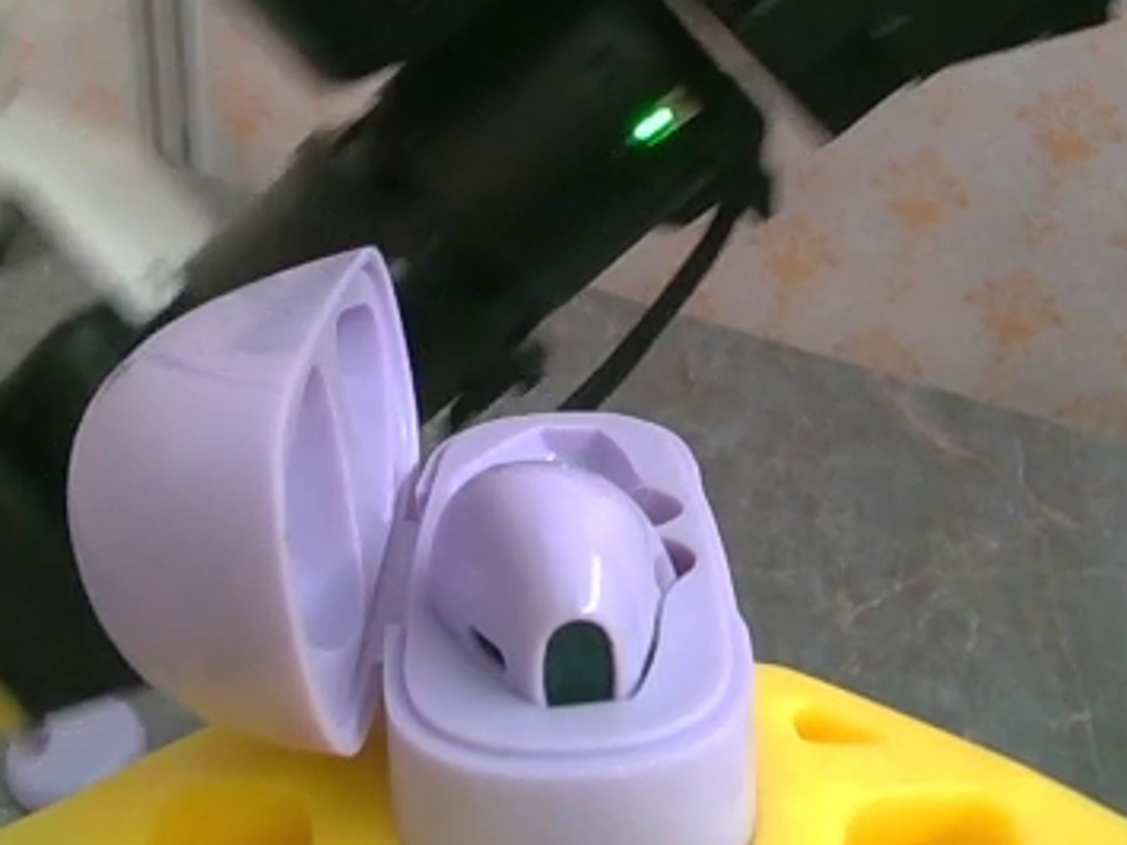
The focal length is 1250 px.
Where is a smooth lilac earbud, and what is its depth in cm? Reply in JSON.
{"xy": [547, 579], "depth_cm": 6.1}
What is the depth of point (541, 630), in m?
0.06
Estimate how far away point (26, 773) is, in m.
0.45
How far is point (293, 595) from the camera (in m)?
0.06
